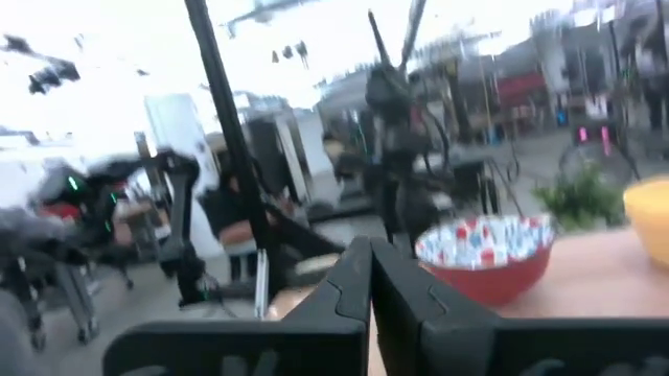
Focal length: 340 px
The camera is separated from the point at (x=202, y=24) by 74.1 cm.
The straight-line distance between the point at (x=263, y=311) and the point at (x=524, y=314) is 57.8 cm.
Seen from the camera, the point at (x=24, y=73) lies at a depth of 317.6 cm.
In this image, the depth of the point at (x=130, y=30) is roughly 342.6 cm.
